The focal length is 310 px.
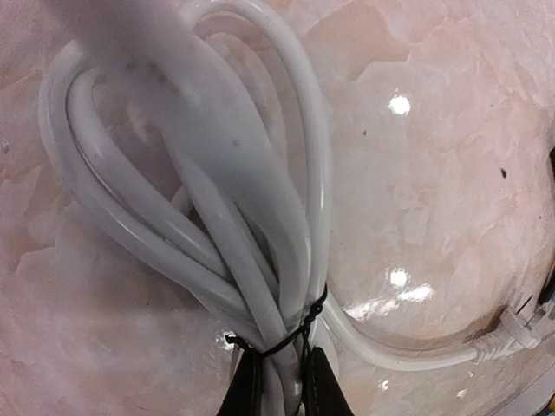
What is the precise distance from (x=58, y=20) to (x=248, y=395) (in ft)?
0.425

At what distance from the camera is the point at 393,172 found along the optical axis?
11.3 centimetres

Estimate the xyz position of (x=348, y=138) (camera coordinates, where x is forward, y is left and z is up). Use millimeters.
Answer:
(106, -25, 25)

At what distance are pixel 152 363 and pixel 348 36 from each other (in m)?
0.148

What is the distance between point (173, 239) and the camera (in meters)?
0.091

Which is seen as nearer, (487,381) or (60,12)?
(60,12)

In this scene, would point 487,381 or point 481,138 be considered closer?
point 481,138

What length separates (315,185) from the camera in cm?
10.5

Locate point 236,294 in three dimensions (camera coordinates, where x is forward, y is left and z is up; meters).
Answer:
(0.095, 0.013, -0.027)

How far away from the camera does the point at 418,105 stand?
10.9 centimetres

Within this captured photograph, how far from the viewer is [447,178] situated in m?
0.121

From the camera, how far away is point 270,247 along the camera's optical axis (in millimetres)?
97

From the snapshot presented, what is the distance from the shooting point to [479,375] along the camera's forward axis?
17.3 centimetres

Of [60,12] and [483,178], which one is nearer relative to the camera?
[60,12]

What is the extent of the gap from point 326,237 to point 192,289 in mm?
50

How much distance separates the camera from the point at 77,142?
0.082 meters
